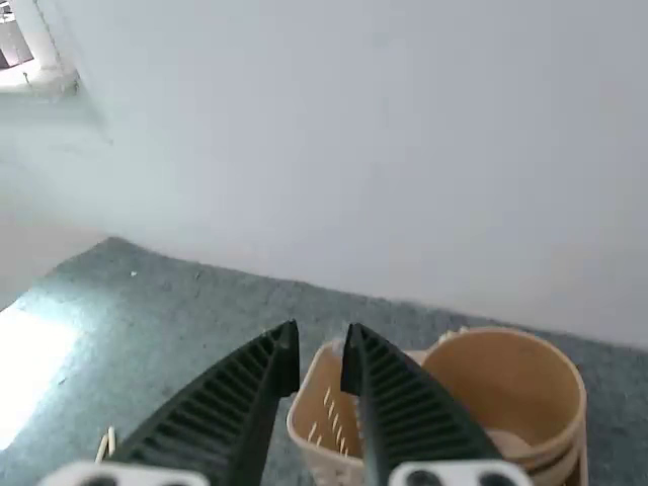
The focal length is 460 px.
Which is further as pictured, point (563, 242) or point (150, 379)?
point (150, 379)

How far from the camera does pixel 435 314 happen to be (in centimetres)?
49.6

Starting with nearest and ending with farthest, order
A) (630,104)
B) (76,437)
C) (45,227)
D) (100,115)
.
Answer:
(630,104)
(76,437)
(100,115)
(45,227)

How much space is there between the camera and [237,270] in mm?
609

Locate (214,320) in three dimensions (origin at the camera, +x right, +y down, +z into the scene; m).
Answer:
(-0.124, 0.097, 0.542)

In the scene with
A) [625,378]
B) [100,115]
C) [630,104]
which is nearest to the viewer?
[630,104]

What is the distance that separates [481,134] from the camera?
0.36 metres

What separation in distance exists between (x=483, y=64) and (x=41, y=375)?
55.2 centimetres

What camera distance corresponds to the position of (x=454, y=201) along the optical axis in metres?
0.41

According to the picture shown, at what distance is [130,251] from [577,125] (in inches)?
23.38

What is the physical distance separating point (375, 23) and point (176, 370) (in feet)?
1.27

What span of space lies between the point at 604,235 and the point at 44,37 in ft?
1.92

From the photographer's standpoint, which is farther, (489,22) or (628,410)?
(628,410)

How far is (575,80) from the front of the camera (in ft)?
1.04

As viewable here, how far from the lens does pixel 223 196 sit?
0.53 m

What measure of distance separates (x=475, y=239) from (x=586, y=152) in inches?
4.69

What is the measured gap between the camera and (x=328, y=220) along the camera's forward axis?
0.49 m

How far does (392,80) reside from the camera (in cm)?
37.0

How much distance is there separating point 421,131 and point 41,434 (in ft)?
1.54

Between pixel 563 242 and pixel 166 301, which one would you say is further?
pixel 166 301

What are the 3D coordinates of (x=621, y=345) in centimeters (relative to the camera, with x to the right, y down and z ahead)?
(27.9, 10.0, 42.6)

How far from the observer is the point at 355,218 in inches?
18.60

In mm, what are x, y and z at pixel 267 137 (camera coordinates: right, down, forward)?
(-51, -100, 456)
